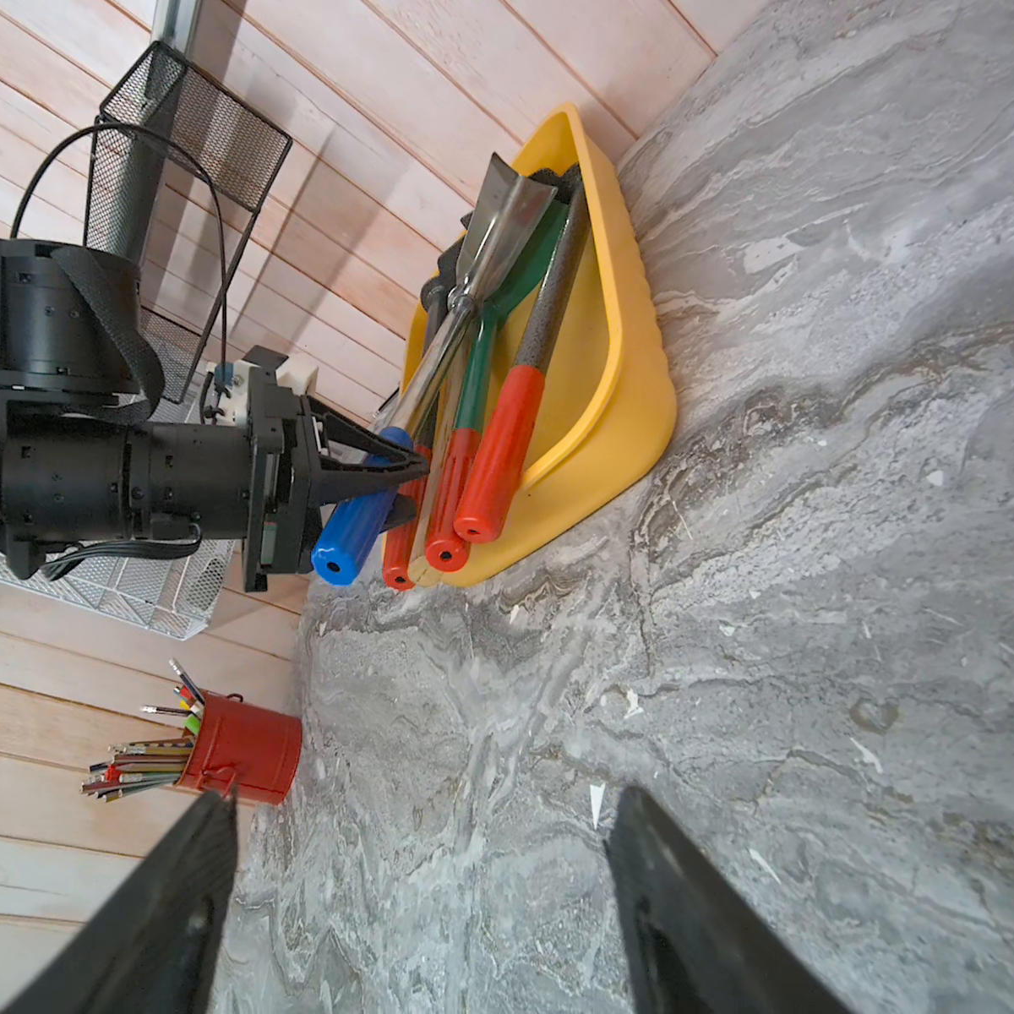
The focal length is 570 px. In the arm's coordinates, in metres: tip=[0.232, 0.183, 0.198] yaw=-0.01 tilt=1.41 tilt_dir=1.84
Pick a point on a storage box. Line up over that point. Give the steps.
Storage box: pixel (628, 369)
Spot straight below the gripper: (988, 955)
Error right in the picture ≈ 0.002 m
Error up in the picture ≈ 0.227 m
Picture right, in the arm's axes = (cos(yaw), sin(yaw)) = (cos(-0.01), sin(-0.01)) = (1.000, -0.010)
Picture up, in the arm's axes = (-sin(yaw), cos(yaw)) = (0.010, 1.000)
Move = error right × picture right + error up × picture up = 0.002 × (1.000, -0.010) + 0.227 × (0.010, 1.000) = (0.004, 0.227) m
New position = tip + move = (0.232, 0.183) + (0.004, 0.227) = (0.236, 0.410) m
Length of the move = √(0.004² + 0.227²) = 0.227 m
Lined up already (within 0.02 m)? 0.227 ≥ 0.02, so no
